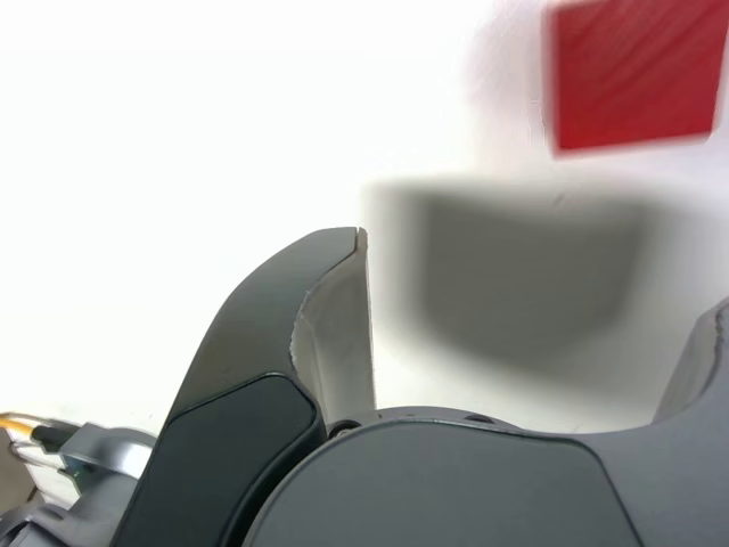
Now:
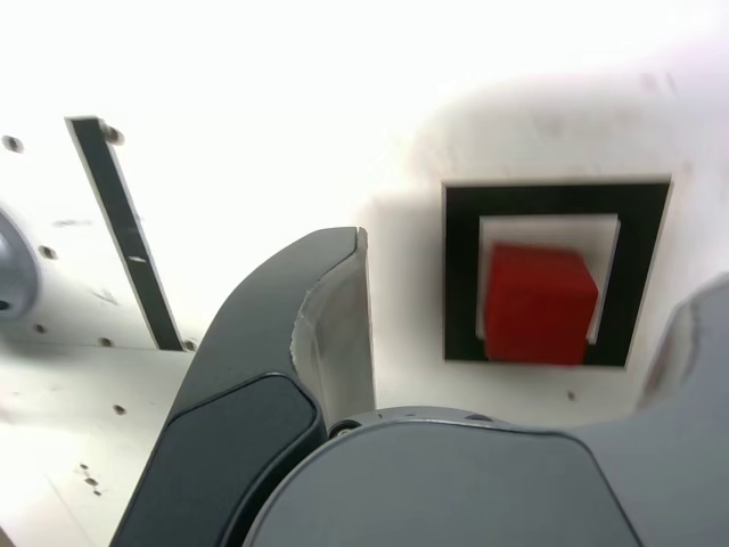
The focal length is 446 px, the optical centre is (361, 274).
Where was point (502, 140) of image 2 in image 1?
out of view
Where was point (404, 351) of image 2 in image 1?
out of view
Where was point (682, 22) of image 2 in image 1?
out of view
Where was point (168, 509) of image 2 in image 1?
on the gripper
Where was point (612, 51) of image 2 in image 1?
out of view
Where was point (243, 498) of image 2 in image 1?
on the gripper
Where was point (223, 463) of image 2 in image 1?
on the gripper
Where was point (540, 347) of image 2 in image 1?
out of view
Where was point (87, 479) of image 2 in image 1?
out of view
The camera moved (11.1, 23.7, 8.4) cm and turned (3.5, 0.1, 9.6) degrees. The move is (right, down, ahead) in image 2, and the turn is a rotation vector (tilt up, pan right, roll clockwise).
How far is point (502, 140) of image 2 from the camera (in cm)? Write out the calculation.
In image 1: out of view, so can't triangulate
Estimated depth ≈ 19.5 cm
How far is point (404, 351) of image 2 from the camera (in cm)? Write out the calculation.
In image 1: out of view, so can't triangulate
Estimated depth ≈ 26.1 cm
